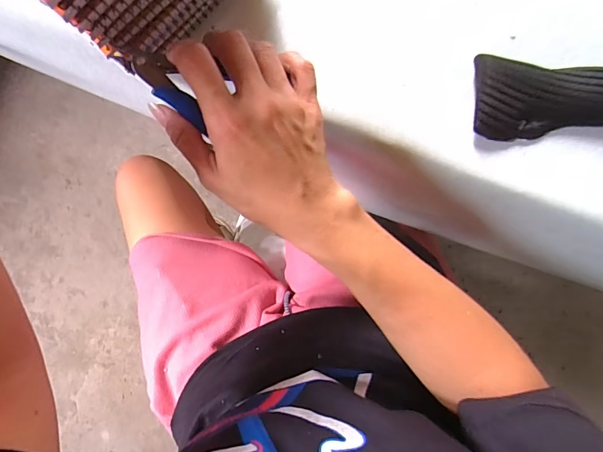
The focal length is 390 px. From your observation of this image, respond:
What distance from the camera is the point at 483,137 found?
0.996ft

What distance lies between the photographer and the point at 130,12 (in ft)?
0.747

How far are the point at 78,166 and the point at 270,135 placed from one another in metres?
1.018

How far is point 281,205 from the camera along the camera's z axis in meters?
0.234

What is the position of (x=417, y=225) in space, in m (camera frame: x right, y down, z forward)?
(0.120, -0.001, 0.419)

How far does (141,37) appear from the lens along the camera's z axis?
0.810 feet

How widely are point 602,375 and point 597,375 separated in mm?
12

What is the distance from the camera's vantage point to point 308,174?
0.782 feet

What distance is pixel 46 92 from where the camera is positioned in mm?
1033

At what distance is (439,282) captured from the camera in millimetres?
268

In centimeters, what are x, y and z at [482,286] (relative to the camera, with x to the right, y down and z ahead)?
(52.7, 17.6, 118.6)

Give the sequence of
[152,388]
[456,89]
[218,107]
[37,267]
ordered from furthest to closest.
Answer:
[37,267], [152,388], [456,89], [218,107]

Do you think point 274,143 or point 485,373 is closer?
point 274,143

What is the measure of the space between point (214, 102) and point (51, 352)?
3.743 ft

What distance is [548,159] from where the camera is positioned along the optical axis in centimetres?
30.9

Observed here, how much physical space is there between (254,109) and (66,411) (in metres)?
1.181

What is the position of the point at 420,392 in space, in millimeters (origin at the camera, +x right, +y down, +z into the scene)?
(91, 128, 310)

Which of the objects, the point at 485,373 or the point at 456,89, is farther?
the point at 456,89

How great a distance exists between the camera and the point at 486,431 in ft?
0.781

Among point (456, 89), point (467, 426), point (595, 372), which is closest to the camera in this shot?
point (467, 426)

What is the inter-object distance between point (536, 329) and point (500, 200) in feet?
3.565

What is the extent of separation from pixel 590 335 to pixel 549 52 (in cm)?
110.6

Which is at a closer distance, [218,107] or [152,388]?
[218,107]
